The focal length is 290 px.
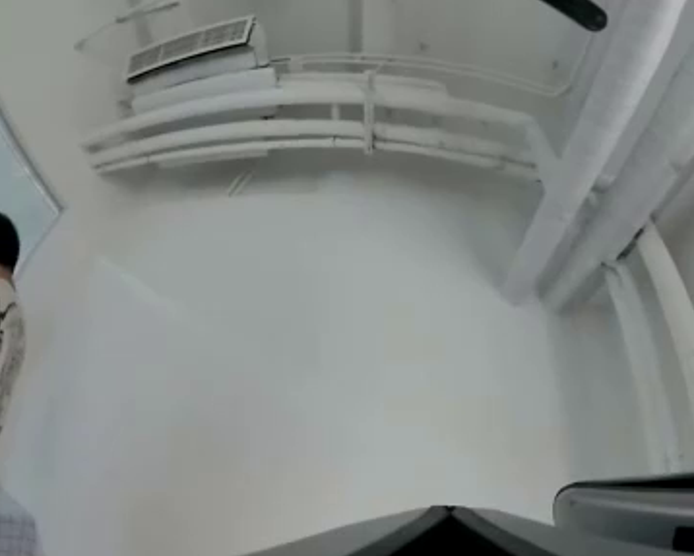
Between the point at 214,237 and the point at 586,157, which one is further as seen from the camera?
the point at 214,237

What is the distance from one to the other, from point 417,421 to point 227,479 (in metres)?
0.695

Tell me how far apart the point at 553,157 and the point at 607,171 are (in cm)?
22.6

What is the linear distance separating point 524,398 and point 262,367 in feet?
3.322

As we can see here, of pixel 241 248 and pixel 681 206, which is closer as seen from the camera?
pixel 681 206

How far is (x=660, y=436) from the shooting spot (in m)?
0.409

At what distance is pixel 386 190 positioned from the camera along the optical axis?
1.756 metres

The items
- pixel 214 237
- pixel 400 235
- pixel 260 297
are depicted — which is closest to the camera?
pixel 260 297

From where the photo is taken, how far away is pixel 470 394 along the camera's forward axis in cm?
92.2

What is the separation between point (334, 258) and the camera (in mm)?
1439

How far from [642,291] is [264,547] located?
5.280ft

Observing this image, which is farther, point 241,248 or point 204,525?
point 241,248

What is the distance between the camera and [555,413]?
808 mm

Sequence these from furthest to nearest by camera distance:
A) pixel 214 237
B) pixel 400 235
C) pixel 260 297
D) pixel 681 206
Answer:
pixel 214 237 → pixel 400 235 → pixel 260 297 → pixel 681 206

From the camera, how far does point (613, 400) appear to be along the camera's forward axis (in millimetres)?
784

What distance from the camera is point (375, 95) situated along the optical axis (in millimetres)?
1407

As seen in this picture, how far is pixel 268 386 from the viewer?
1070 millimetres

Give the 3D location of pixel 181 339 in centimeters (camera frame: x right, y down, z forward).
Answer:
(-73.4, 23.1, 127.7)

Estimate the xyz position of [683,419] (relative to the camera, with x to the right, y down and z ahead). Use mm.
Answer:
(942, 347, 404)

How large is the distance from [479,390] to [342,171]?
1565mm

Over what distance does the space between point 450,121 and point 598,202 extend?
1.138m

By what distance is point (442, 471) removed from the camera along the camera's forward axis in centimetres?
76.6

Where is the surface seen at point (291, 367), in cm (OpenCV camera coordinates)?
(-21.8, 32.5, 110.6)
